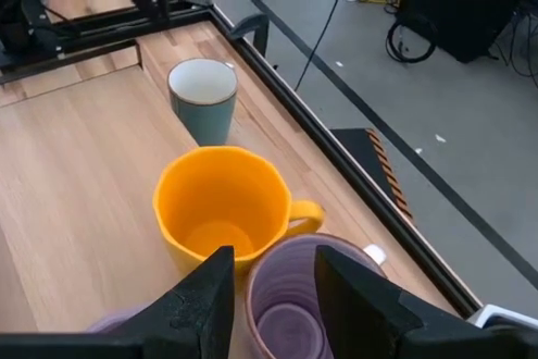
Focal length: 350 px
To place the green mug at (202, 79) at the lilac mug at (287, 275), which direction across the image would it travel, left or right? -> Right
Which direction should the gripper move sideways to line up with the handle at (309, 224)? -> Right
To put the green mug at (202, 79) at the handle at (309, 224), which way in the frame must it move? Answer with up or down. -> Down
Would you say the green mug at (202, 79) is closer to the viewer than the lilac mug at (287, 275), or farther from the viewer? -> Farther
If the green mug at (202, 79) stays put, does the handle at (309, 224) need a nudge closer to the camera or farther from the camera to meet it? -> Farther
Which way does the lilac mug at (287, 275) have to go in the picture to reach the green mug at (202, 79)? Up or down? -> Up
